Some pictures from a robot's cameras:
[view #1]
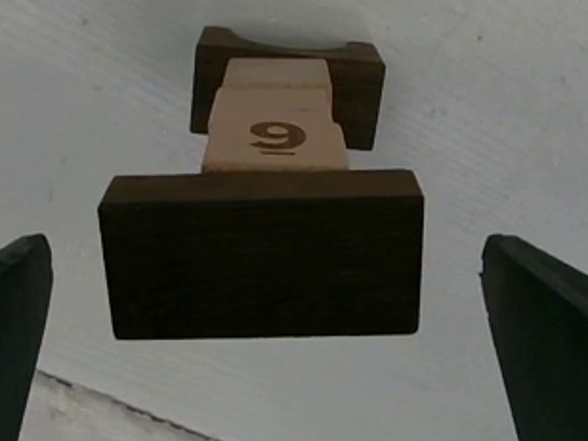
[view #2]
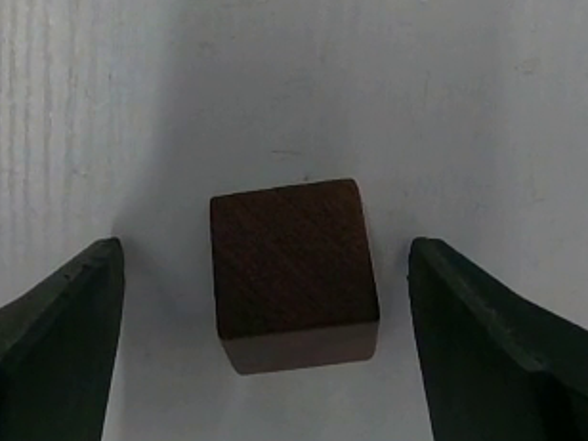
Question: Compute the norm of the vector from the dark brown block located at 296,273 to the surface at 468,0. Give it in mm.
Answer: About 60 mm.

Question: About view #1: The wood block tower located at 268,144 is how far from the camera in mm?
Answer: About 160 mm.

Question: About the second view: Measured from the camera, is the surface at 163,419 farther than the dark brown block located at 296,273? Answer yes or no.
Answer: Yes.

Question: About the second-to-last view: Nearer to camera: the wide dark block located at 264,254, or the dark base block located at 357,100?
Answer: The wide dark block, it seems.

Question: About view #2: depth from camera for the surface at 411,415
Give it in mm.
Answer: The depth is 169 mm.

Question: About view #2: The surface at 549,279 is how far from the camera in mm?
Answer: Roughly 158 mm from the viewpoint.

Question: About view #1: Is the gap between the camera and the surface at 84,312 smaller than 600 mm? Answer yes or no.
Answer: Yes.

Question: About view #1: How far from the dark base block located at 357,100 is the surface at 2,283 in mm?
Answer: My estimate is 139 mm.

